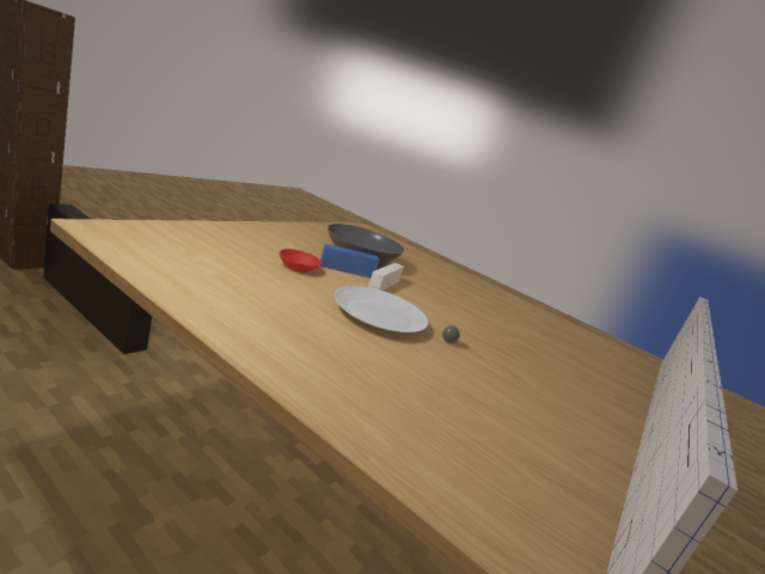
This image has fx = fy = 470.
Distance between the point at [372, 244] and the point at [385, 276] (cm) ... 34 cm
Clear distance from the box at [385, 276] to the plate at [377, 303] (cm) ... 4 cm
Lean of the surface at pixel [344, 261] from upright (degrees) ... 0°
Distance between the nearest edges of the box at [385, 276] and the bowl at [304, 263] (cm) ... 13 cm
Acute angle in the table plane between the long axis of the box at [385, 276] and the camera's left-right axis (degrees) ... 66°
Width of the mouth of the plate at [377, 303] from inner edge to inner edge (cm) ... 22 cm
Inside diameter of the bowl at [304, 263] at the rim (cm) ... 10 cm
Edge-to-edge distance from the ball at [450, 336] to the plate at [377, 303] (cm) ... 4 cm
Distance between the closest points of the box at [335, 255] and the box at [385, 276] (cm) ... 2 cm
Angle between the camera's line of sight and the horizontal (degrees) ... 19°
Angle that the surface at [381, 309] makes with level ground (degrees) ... 1°
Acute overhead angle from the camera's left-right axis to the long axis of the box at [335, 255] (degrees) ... 11°
